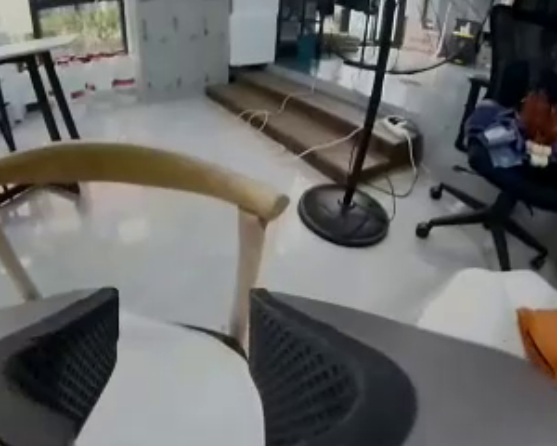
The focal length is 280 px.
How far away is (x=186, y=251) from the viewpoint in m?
1.092

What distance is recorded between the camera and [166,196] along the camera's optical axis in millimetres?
1323

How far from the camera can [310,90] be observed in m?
2.310

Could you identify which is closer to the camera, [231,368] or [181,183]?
[181,183]

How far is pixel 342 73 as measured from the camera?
2.607 meters

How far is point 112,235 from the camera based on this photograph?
106.9cm

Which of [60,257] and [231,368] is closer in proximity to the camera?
[231,368]

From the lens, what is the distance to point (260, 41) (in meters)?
2.567

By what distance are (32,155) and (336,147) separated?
5.421ft

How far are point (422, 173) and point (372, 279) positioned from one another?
1.017 metres

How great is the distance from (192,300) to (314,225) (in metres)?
0.607

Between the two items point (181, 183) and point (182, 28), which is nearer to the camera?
point (181, 183)

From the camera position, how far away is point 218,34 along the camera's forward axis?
7.504ft

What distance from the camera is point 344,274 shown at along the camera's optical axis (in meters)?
1.146

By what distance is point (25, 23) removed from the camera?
1.545 metres

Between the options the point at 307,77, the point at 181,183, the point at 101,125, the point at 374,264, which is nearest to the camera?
the point at 181,183

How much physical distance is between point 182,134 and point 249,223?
183.1 centimetres

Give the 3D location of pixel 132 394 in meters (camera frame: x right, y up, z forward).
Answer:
(-0.164, -0.229, 0.316)

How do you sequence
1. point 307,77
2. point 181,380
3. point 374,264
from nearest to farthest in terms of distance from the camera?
point 181,380 → point 374,264 → point 307,77

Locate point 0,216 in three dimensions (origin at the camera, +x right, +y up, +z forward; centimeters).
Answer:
(-132.9, -5.3, 96.7)

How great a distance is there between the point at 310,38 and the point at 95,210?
332.0 cm

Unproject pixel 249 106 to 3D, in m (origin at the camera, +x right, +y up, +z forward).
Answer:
(-0.198, 0.923, 2.151)

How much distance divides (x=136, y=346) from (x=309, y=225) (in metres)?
1.005
